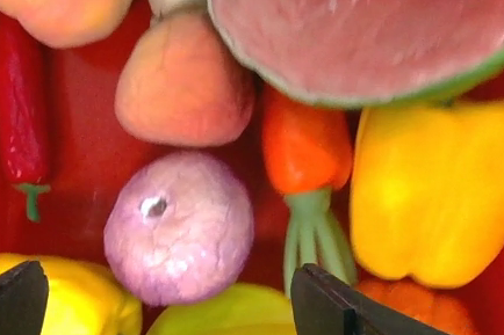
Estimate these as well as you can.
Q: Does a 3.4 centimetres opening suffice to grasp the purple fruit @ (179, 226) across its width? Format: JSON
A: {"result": false}
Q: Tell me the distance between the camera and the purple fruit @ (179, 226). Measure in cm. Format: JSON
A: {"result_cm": 22.4}
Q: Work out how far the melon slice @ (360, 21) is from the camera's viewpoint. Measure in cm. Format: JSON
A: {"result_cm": 16.8}
